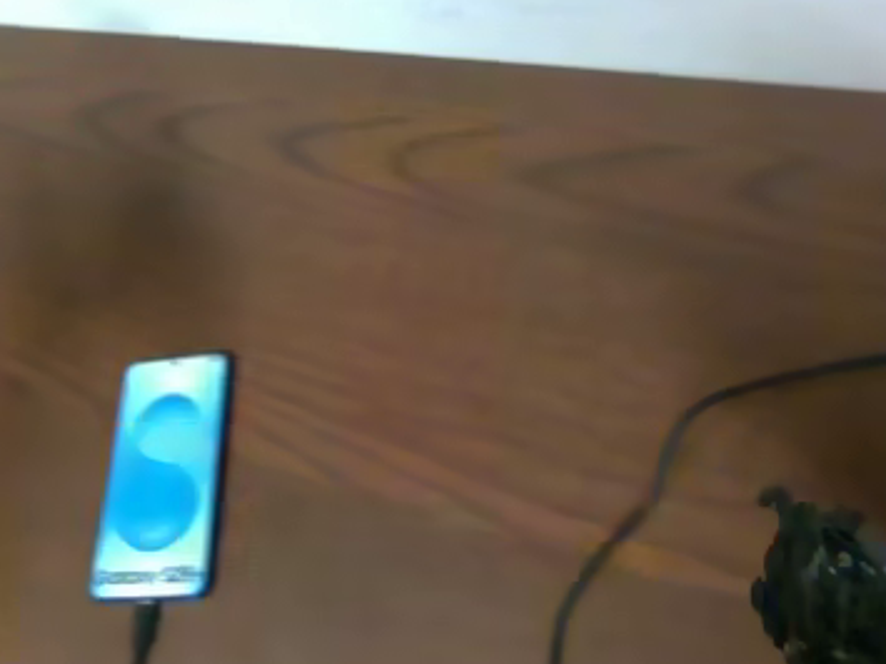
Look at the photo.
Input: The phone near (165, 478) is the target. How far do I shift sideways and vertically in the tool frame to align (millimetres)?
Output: 105 millimetres to the left; 231 millimetres down.
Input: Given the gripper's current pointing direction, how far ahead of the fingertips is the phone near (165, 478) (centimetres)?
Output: 33.8 centimetres.
